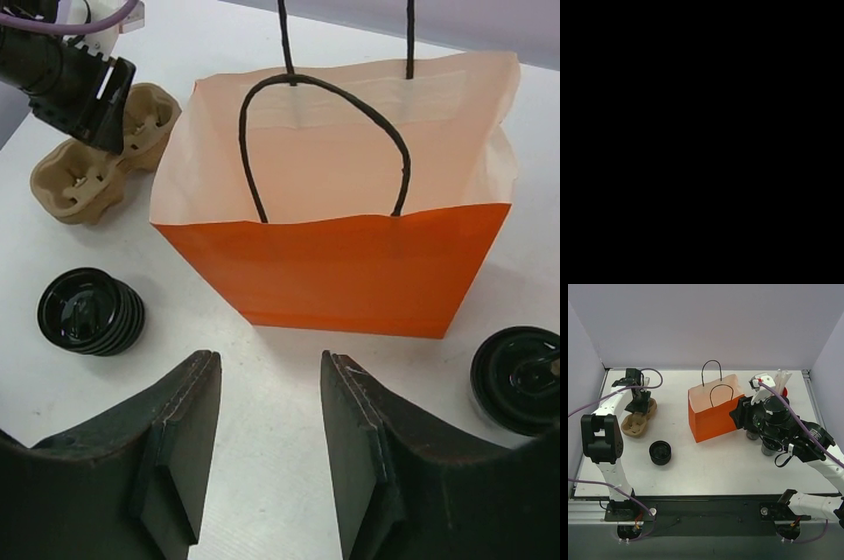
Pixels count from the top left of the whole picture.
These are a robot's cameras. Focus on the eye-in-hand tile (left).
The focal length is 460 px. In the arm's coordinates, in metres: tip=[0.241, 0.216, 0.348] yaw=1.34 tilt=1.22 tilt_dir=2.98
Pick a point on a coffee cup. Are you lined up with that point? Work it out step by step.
Coffee cup: at (532, 378)
Going straight down, the gripper lands at: (329, 410)
Error right in the image: about 0.164 m
Error up in the image: about 0.014 m
Image right, in the arm's axes = (cos(yaw), sin(yaw)) = (cos(1.34), sin(1.34)) = (0.229, 0.973)
Image up, in the arm's axes = (-sin(yaw), cos(yaw)) = (-0.973, 0.229)
Move = error right * image right + error up * image up = 0.164 * (0.229, 0.973) + 0.014 * (-0.973, 0.229) = (0.024, 0.163) m
New position = tip + move = (0.241, 0.216) + (0.024, 0.163) = (0.265, 0.379) m
Length of the move = sqrt(0.024^2 + 0.163^2) = 0.165 m
Lined up (within 0.02 m)? 0.165 >= 0.02, so no
